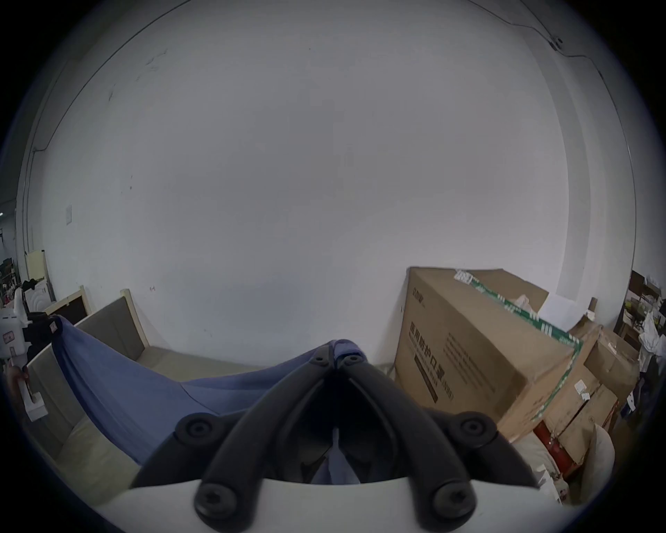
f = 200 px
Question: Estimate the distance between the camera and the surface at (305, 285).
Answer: Maybe 769mm.

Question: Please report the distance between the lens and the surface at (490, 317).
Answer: It's roughly 375mm from the lens.

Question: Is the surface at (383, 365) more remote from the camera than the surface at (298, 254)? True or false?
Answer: true

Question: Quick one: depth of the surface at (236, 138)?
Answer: The surface at (236, 138) sits about 594mm away.

